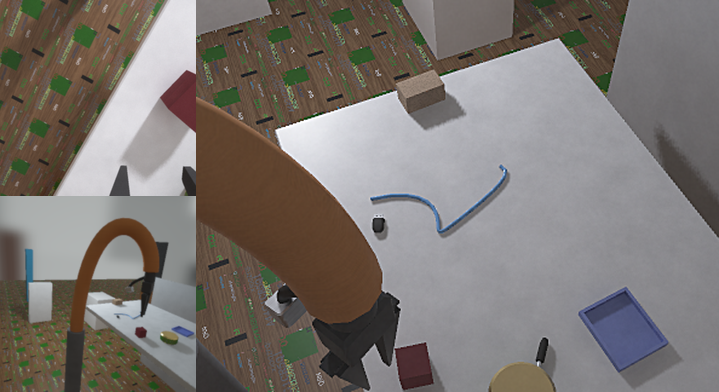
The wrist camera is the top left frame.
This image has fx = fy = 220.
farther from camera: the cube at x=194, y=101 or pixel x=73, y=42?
Pixel x=73, y=42

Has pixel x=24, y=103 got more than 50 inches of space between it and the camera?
No

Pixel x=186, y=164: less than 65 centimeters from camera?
Yes

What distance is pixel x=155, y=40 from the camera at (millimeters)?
Around 226 millimeters

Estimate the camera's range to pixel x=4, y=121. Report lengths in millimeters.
Around 1060 millimeters

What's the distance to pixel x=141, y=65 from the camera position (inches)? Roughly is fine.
Around 9 inches

